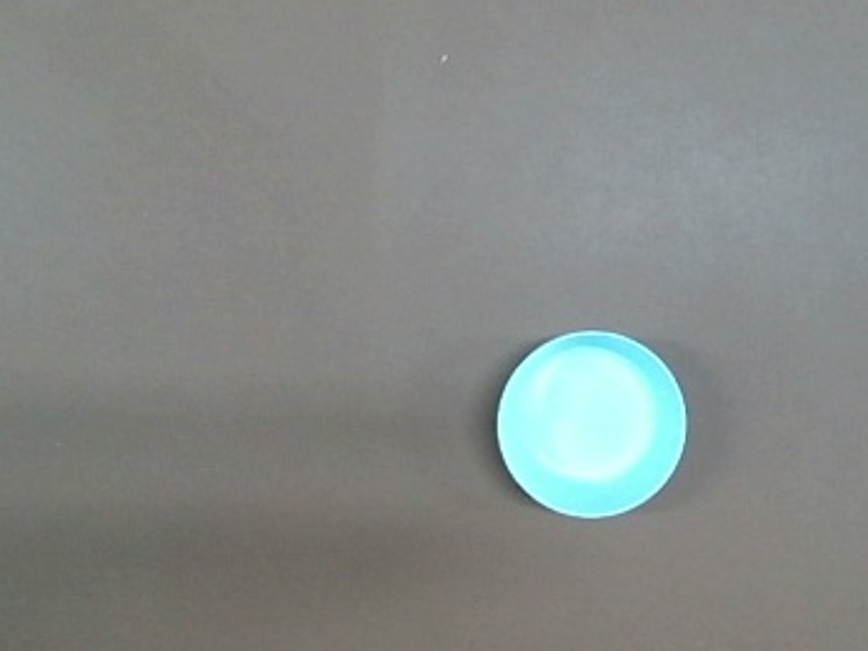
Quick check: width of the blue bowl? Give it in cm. 12.4
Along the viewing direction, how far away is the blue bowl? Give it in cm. 65.7
